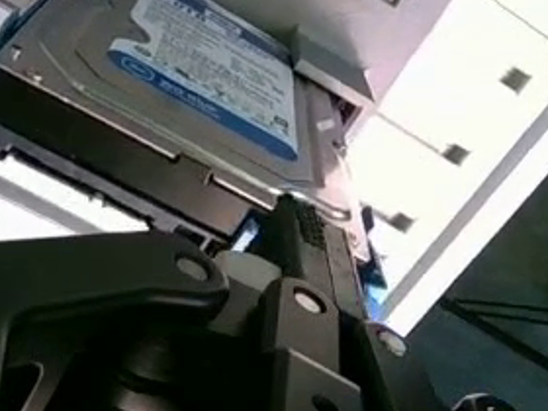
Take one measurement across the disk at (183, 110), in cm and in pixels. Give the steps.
Physical span ≈ 9.8 cm
Endpoints: (11, 37), (349, 181)
Apparent span = √((349 − 11)² + (181 − 37)²) = 367 px
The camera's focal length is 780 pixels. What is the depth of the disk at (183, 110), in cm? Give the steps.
Distance from the camera = focal length × physical span ÷ apparent span = 780 × 9.8 ÷ 367 = 20.8 cm
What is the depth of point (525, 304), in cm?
134.0
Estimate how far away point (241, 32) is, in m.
0.283
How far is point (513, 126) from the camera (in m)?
0.336
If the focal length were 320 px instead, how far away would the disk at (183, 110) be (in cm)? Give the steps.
Distance from the camera = focal length × physical span ÷ apparent span = 320 × 9.8 ÷ 367 = 8.5 cm
